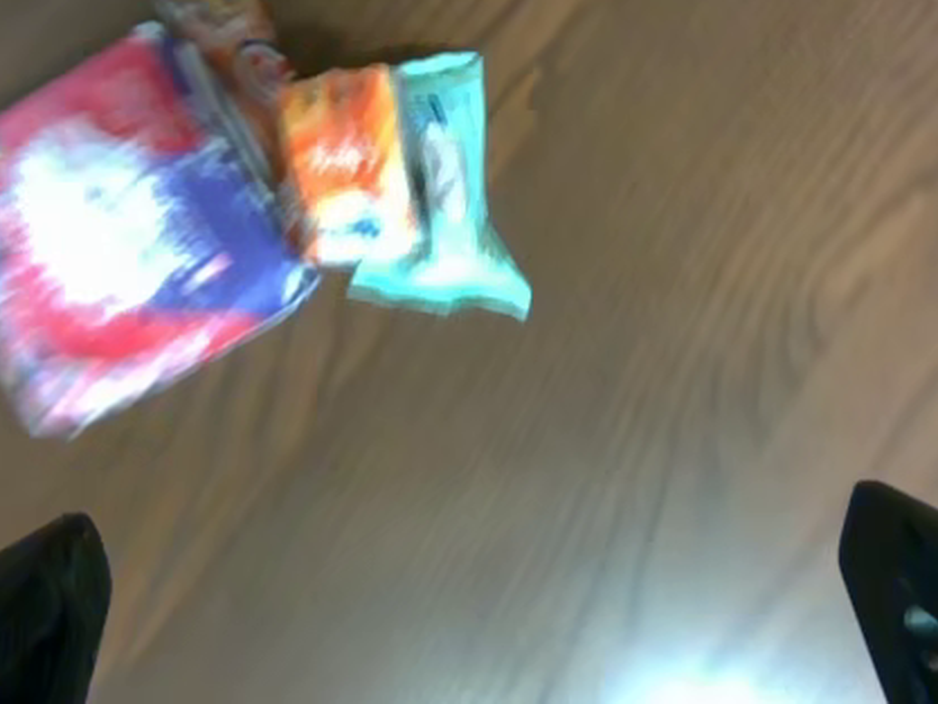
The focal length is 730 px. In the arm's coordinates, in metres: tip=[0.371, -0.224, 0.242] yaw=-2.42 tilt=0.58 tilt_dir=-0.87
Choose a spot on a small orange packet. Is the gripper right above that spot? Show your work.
Small orange packet: pixel (338, 106)
Going straight down, the gripper lands at: (447, 451)
Offset right in the picture ~ -0.047 m
Offset up in the picture ~ 0.142 m
Picture right, in the arm's axes = (cos(yaw), sin(yaw)) = (cos(-2.42), sin(-2.42)) = (-0.751, -0.661)
Picture up, in the arm's axes = (-sin(yaw), cos(yaw)) = (0.661, -0.751)
Move = offset right * picture right + offset up * picture up = -0.047 * (-0.751, -0.661) + 0.142 * (0.661, -0.751) = (0.129, -0.076) m
Target = tip + move = (0.371, -0.224) + (0.129, -0.076) = (0.500, -0.300) m
Distance to move = sqrt(0.129**2 + (-0.076)**2) = 0.150 m
Lined up (within 0.02 m)? 0.150 >= 0.02, so no
